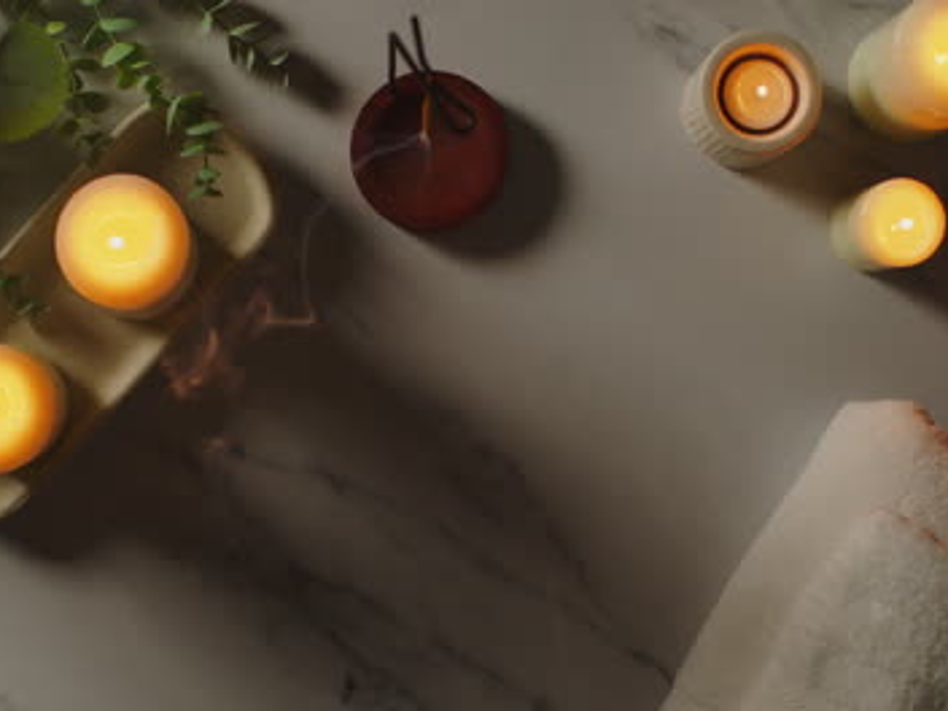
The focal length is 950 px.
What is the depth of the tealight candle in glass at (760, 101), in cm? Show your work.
Edges: (681, 100), (823, 100)
True size ~ 9.3 cm
Size in the image = 823 - 681 = 142 px
Distance = focal length * true size / size in the image = 950 * 9.3 / 142 = 62.2 cm
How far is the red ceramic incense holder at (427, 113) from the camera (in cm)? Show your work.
Edges: (416, 15), (416, 234)
True size ~ 14.6 cm
Size in the image = 234 - 15 = 219 px
Distance = focal length * true size / size in the image = 950 * 14.6 / 219 = 63.3 cm
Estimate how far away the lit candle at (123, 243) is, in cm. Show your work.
Edges: (52, 243), (193, 243)
True size ~ 8.4 cm
Size in the image = 193 - 52 = 141 px
Distance = focal length * true size / size in the image = 950 * 8.4 / 141 = 56.6 cm
